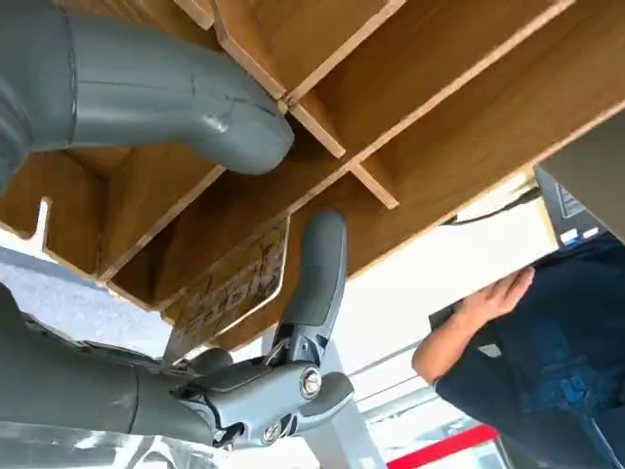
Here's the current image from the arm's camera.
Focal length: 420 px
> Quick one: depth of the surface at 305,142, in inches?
approximately 6.2 in
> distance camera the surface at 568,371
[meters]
approximately 0.714 m
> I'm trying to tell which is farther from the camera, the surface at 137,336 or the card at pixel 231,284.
the surface at 137,336
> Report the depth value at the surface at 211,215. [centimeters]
approximately 17.5 cm
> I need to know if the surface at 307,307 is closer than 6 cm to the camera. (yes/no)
no
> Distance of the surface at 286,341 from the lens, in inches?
approximately 5.1 in
